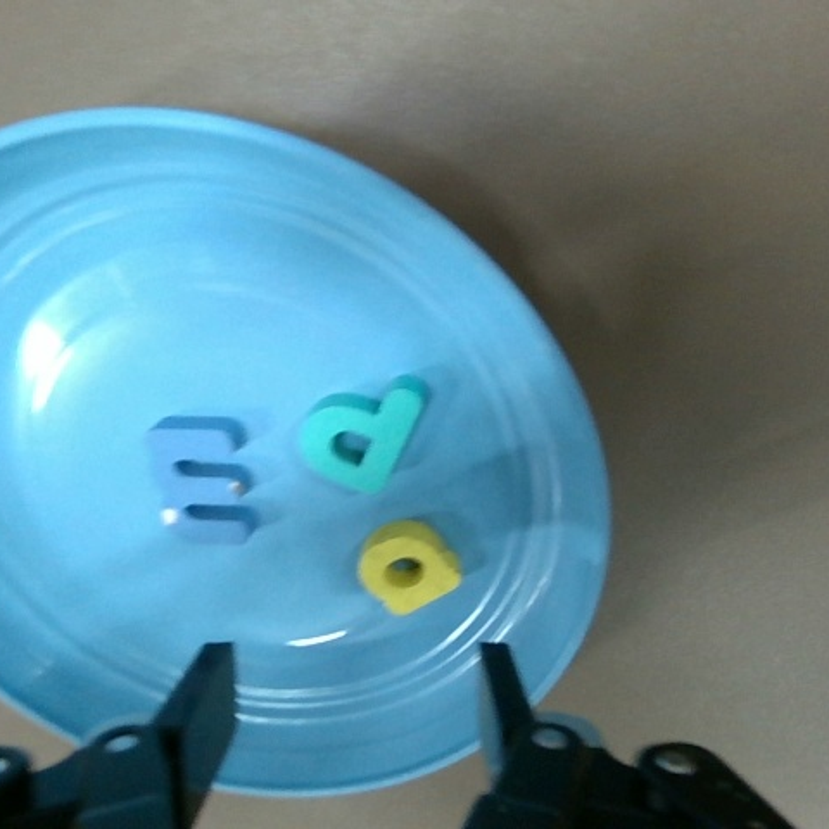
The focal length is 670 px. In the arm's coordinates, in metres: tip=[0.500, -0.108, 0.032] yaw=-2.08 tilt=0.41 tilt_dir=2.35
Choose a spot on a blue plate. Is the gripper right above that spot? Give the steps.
Blue plate: pixel (45, 223)
Where the gripper would land: (371, 600)
Offset right in the image ≈ -0.072 m
Offset up in the image ≈ 0.102 m
Image right, in the arm's axes = (cos(yaw), sin(yaw)) = (cos(-2.08), sin(-2.08)) = (-0.487, -0.873)
Image up, in the arm's axes = (-sin(yaw), cos(yaw)) = (0.873, -0.487)
Move = offset right · image right + offset up · image up = -0.072 · (-0.487, -0.873) + 0.102 · (0.873, -0.487) = (0.124, 0.013) m
New position = tip + move = (0.500, -0.108) + (0.124, 0.013) = (0.624, -0.095) m
Distance to move = √(0.124² + 0.013²) = 0.125 m
Lined up (within 0.02 m)? 0.125 ≥ 0.02, so no
